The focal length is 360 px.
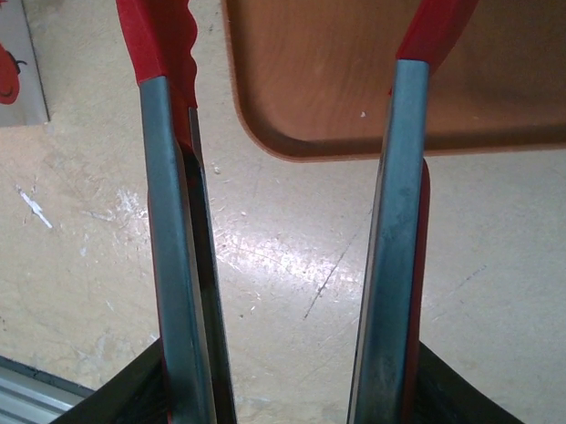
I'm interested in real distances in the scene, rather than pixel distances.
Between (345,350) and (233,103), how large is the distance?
0.164 meters

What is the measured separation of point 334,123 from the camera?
184mm

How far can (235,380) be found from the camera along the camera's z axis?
0.833 ft

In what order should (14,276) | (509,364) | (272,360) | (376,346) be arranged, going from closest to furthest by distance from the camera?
(376,346)
(509,364)
(272,360)
(14,276)

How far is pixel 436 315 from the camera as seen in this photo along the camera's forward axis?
0.205 meters

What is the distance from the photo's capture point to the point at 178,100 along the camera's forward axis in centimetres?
7.8

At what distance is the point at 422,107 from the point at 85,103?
0.216 metres

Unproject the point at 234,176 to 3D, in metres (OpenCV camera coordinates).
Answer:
(-0.028, -0.021, 0.208)

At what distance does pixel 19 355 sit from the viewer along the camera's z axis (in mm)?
302

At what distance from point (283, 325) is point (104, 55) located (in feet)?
0.644

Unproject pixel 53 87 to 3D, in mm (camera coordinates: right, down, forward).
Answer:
(-142, -77, 218)

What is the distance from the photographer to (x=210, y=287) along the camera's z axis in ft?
0.244

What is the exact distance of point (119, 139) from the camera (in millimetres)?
219

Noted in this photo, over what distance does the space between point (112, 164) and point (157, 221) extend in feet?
0.584

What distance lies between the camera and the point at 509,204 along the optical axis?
0.587 feet

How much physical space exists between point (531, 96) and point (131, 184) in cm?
22.2

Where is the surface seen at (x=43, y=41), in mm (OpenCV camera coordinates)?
(-144, -102, 211)

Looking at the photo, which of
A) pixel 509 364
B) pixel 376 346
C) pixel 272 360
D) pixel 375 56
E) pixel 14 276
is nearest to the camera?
pixel 376 346

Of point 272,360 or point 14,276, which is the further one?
point 14,276

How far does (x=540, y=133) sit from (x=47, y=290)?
33.3 cm

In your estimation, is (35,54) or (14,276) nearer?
(35,54)

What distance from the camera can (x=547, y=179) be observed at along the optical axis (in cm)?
17.2

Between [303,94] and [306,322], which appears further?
[306,322]
